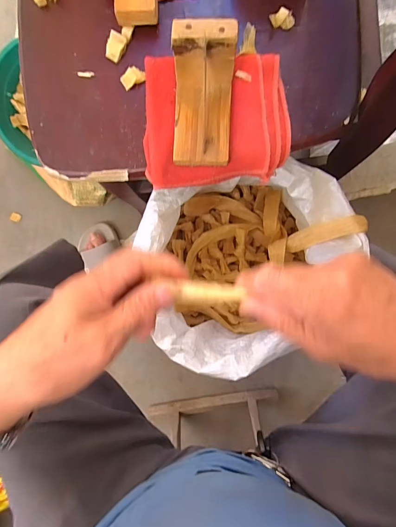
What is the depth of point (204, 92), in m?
0.283
